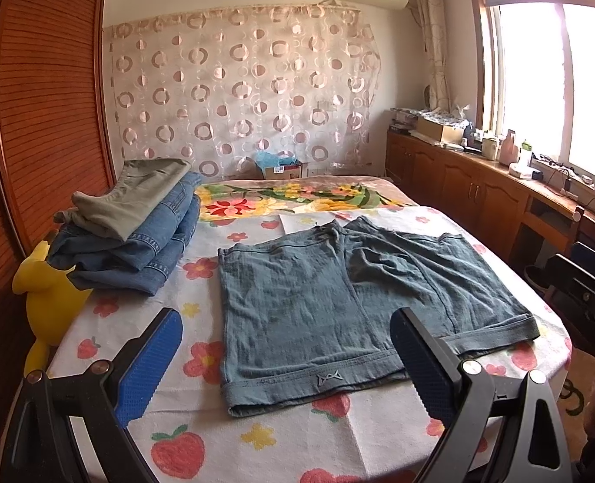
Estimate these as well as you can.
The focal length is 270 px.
**At what distance from the camera does the point at <415, 237> appear, in mm? Tell me briefly.**
I'd say 450 mm.

**How far from the camera would you say the point at <348, 377> is, in mm? Tell me briefly.**
It's about 225 mm away.

**What's the z-distance of the point at <354, 202> from the camera, in mm? Tell me briefly.**
About 1333 mm.

**Distance from the point at <354, 202> to the point at <348, 377>, in mm? Tell me briefly.**
About 1179 mm, straight-line.

